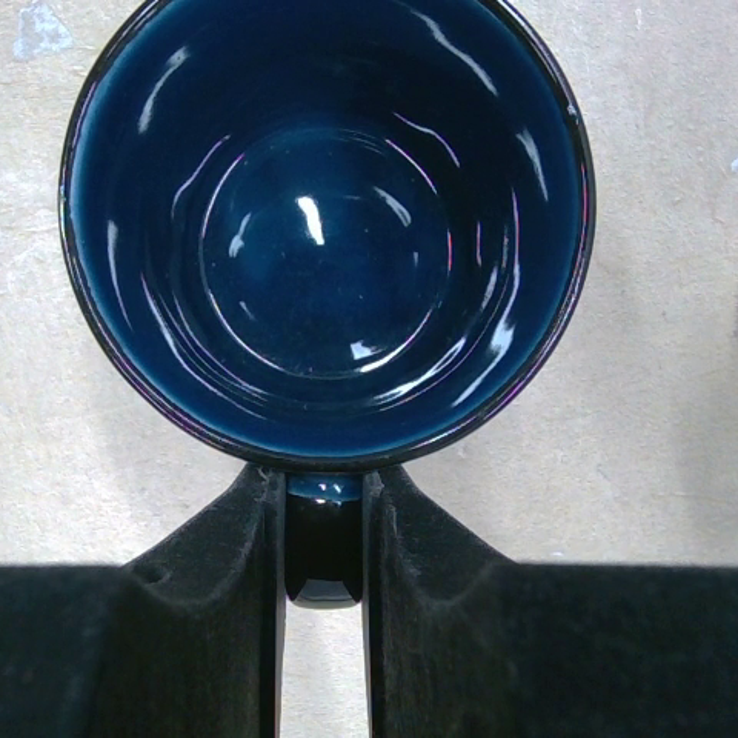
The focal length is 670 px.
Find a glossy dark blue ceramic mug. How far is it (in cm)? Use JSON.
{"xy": [326, 162], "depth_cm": 15.3}
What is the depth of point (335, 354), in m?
0.161
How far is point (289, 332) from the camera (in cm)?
16.0
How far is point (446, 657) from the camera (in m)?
0.049
